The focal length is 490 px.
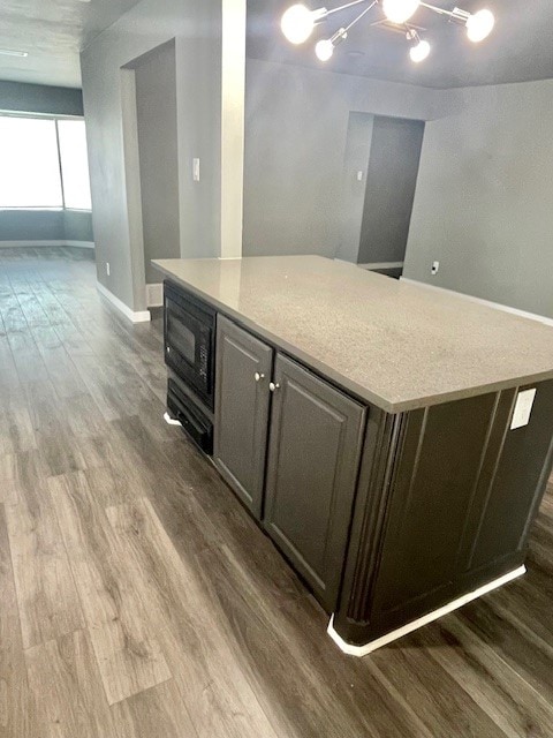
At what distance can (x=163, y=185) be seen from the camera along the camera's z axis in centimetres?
486

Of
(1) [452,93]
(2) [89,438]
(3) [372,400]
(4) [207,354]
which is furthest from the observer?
(1) [452,93]

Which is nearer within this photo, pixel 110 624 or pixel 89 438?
pixel 110 624

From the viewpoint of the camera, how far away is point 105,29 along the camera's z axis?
406 cm

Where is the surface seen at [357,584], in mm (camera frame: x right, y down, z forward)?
(237, 626, 1432)

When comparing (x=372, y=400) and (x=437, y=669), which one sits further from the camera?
(x=437, y=669)

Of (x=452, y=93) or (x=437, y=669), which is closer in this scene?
(x=437, y=669)

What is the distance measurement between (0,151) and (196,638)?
8.67 meters

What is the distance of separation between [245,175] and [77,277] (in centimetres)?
301

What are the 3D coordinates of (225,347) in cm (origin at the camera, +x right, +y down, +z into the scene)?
(-20, -9, 196)

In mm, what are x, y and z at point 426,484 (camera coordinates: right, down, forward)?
(415, 319, 1354)

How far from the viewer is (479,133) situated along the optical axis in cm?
555

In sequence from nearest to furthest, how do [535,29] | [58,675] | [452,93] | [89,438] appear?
1. [58,675]
2. [89,438]
3. [535,29]
4. [452,93]

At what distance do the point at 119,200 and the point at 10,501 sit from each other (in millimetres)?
3186

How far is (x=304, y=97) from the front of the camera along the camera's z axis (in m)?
4.48

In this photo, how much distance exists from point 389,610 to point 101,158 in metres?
4.77

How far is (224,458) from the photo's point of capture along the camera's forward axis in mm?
2160

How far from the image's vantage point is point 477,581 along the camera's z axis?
1.74 m

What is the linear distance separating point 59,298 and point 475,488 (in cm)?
496

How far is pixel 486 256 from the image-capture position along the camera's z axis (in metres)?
5.67

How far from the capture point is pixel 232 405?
199cm

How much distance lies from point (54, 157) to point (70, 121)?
0.63 meters

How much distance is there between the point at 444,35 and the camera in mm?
3545
